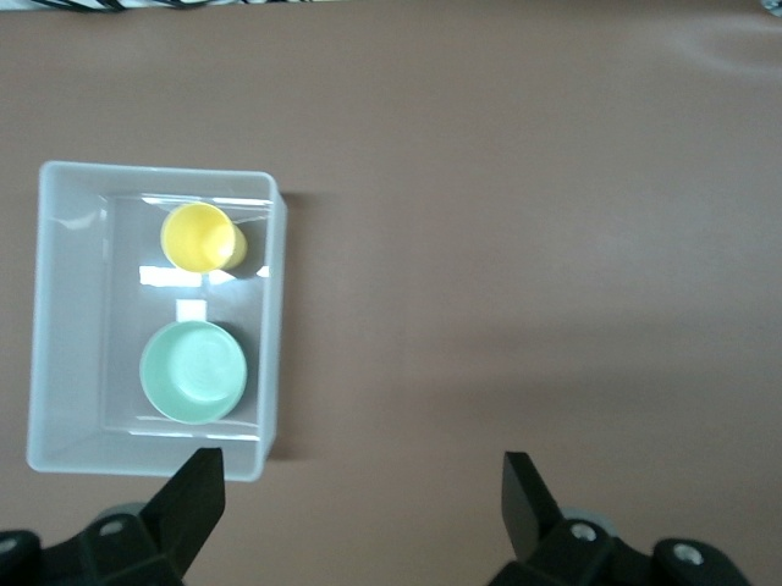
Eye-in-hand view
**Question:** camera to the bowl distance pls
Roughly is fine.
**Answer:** 586 millimeters

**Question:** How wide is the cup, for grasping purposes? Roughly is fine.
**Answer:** 91 millimeters

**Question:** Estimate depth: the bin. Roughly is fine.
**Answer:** 542 millimeters

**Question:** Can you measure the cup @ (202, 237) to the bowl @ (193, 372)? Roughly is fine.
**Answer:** 168 millimeters

